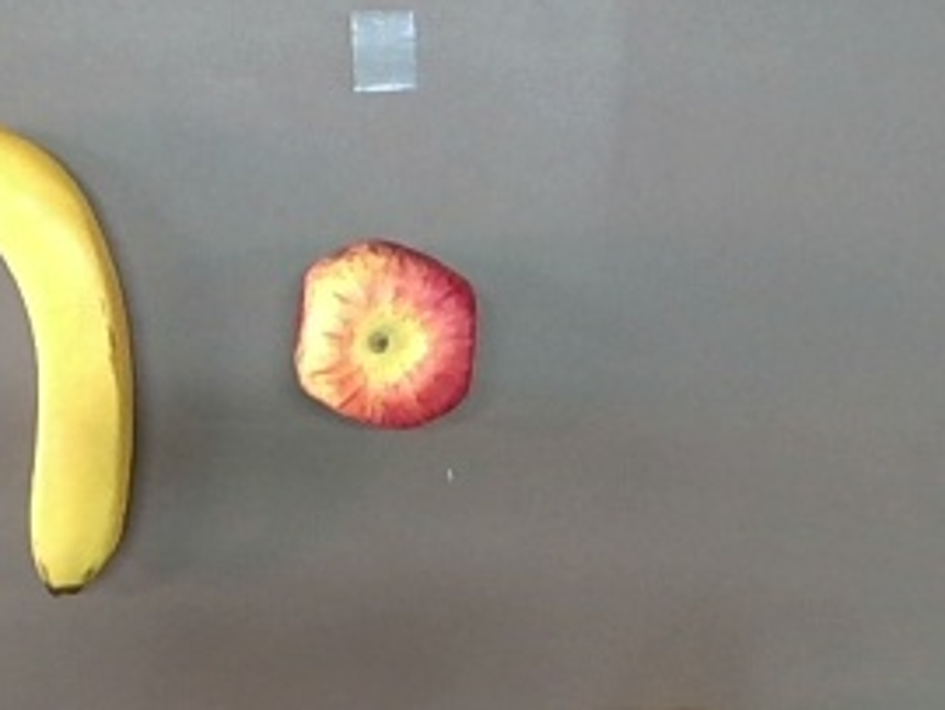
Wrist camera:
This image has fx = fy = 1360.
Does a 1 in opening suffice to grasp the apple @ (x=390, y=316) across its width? No.
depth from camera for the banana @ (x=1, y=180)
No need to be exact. Depth: 50 cm.
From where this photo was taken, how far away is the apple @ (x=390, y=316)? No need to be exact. Estimated at 48 cm.
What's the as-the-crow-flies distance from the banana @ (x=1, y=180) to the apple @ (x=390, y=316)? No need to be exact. About 15 cm.
